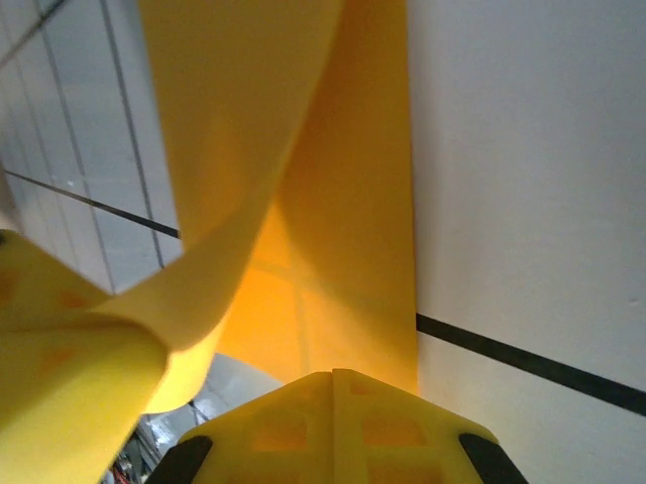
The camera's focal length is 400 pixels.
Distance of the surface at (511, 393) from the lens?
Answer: about 2.8 in
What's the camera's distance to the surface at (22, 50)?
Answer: about 10.4 in
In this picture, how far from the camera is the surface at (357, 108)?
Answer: about 3.0 in
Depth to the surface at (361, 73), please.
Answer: about 2.9 in
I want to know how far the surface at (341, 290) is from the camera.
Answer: about 3.8 in
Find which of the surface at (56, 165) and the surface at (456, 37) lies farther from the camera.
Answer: the surface at (56, 165)
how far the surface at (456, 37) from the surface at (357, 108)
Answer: about 0.9 in
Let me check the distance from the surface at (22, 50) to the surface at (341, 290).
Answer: about 11.8 in
